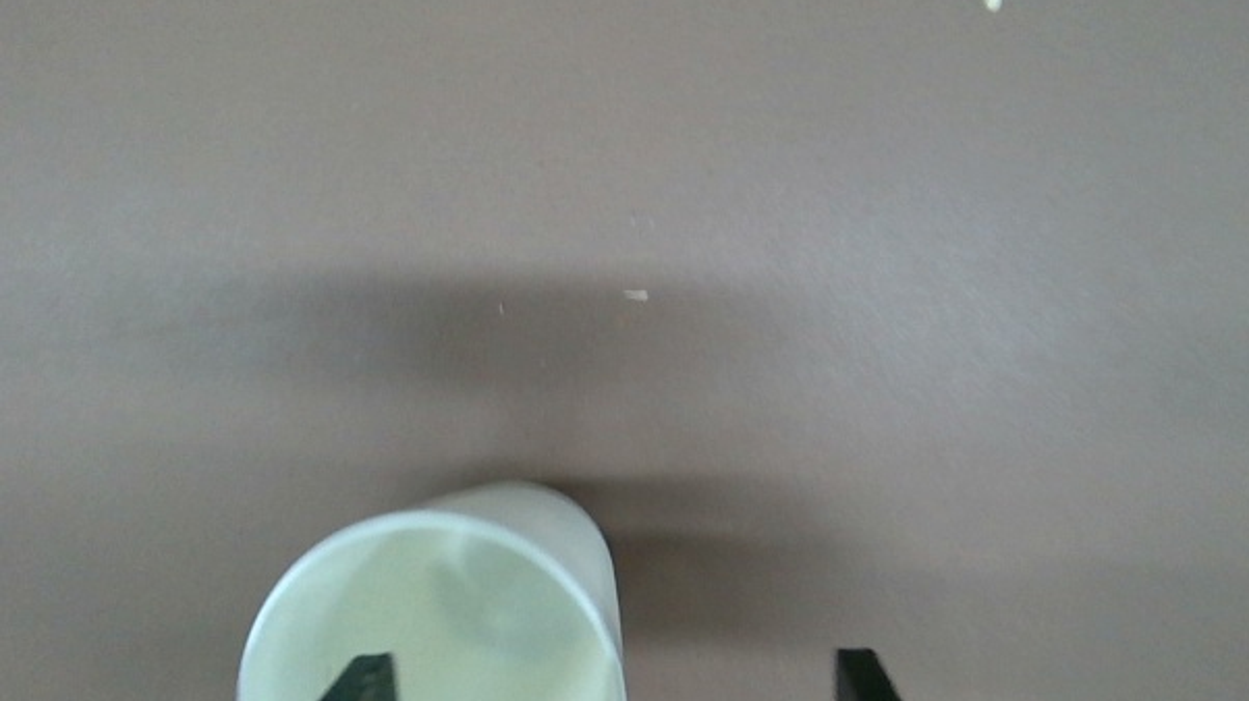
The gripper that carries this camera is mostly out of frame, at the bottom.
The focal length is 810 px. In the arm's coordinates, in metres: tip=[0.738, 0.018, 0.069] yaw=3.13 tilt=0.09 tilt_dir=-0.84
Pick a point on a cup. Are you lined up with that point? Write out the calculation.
Cup: at (482, 585)
Spot straight below the gripper: (645, 571)
Offset right in the picture ≈ -0.049 m
Offset up in the picture ≈ -0.005 m
Picture right, in the arm's axes = (cos(yaw), sin(yaw)) = (cos(3.13), sin(3.13)) = (-1.000, 0.012)
Picture up, in the arm's axes = (-sin(yaw), cos(yaw)) = (-0.012, -1.000)
Move = offset right · picture right + offset up · picture up = -0.049 · (-1.000, 0.012) + (-0.005) · (-0.012, -1.000) = (0.049, 0.004) m
New position = tip + move = (0.738, 0.018) + (0.049, 0.004) = (0.787, 0.022) m
Distance to move = √(0.049² + 0.004²) = 0.049 m
Lined up (within 0.02 m)? 0.049 ≥ 0.02, so no
